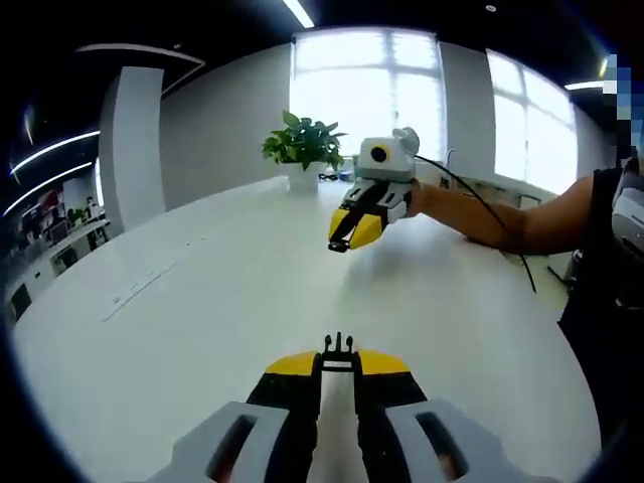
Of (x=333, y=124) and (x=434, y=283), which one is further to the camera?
(x=333, y=124)

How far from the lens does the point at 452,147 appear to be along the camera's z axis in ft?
5.736

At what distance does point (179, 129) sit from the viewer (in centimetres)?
206.7

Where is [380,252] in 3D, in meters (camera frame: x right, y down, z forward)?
(0.077, -0.002, 0.328)

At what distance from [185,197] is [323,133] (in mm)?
2701

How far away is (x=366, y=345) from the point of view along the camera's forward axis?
167mm

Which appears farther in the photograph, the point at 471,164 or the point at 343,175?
the point at 471,164

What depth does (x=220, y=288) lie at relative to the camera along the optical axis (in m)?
0.242

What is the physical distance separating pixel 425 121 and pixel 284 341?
2.409m

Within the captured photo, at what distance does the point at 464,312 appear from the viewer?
0.624ft

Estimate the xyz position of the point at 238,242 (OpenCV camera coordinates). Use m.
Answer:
(-0.177, -0.022, 0.380)

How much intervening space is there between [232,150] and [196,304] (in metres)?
2.576

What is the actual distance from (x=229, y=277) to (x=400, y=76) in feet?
8.235

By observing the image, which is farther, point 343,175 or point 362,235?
point 343,175

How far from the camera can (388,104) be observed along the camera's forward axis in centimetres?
179.6

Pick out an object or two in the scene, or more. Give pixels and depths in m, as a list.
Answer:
- potted plant [301,146]: 0.761 m
- white table [201,303]: 0.213 m

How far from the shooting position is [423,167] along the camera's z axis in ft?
6.382

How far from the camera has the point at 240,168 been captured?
7.420ft
